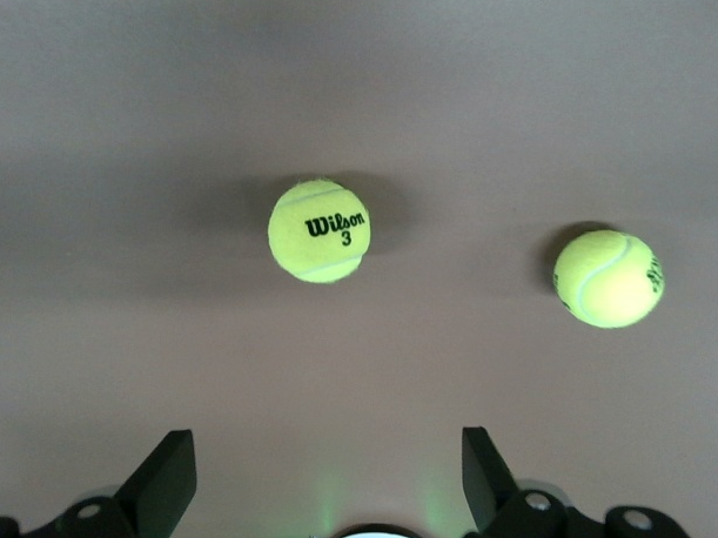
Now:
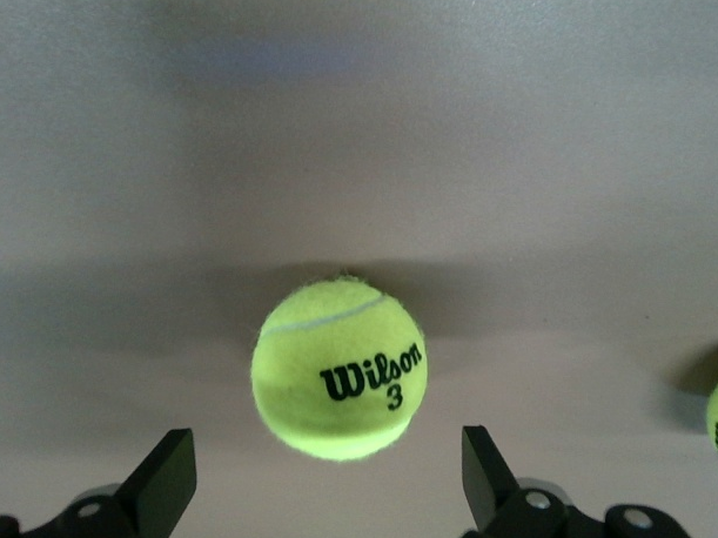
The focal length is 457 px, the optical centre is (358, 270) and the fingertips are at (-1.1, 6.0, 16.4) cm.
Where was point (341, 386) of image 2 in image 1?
[316, 228]
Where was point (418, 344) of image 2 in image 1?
[363, 215]
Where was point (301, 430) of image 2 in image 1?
[293, 256]
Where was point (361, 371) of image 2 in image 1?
[327, 221]
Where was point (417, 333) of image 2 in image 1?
[363, 209]
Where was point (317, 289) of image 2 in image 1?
[306, 183]
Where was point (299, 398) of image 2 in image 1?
[292, 236]
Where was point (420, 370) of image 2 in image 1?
[363, 228]
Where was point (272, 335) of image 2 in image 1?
[279, 206]
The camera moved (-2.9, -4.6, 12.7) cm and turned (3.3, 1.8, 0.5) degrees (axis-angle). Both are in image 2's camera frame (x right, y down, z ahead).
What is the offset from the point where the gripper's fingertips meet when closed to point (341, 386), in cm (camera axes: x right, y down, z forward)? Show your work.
Match in image 1: (316, 228)
Lens distortion: small
With the camera's turn undone = (316, 228) rotated by (-3.3, -1.8, -0.5) degrees = (301, 255)
Parallax in y = 255 − 386 = -131 px
Pixels from centre = 255 − 270 = -15 px
Depth = (focal length × move down − pixels from centre × move ahead) / parallax = (457 × (-4.6) − (-15) × 12.7) / (-131) = (-2102.2 − (-190.5)) / (-131) = -1911.7 / (-131) = 14.6 cm
Right of the camera = (x − centre x) × depth / focal length = (341 − 358) × 14.6 / 457 = -0.5 cm
Down from the camera = (y − centre y) × depth / focal length = (386 − 270) × 14.6 / 457 = 3.7 cm
Offset = (right, down, depth) − fingertips = (-0.5, 3.7, 14.6) − (-1.1, 6.0, 16.4) = (0.6, -2.3, -1.8) cm
Between the fingers? no
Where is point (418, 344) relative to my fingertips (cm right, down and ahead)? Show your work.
Match in image 1: (363, 215)
Lens distortion: small
With the camera's turn undone = (363, 215) rotated by (-3.3, -1.8, -0.5) degrees = (348, 242)
Parallax in y = 242 − 344 = -102 px
Pixels from centre = 242 − 270 = -28 px
Depth = (focal length × move down − pixels from centre × move ahead) / parallax = (457 × (-4.6) − (-28) × 12.7) / (-102) = (-2102.2 − (-355.6)) / (-102) = -1746.6 / (-102) = 17.1 cm
Right of the camera = (x − centre x) × depth / focal length = (418 − 358) × 17.1 / 457 = 2.2 cm
Down from the camera = (y − centre y) × depth / focal length = (344 − 270) × 17.1 / 457 = 2.8 cm
Offset = (right, down, depth) − fingertips = (2.2, 2.8, 17.1) − (-1.1, 6.0, 16.4) = (3.3, -3.2, 0.7) cm
Between the fingers? no
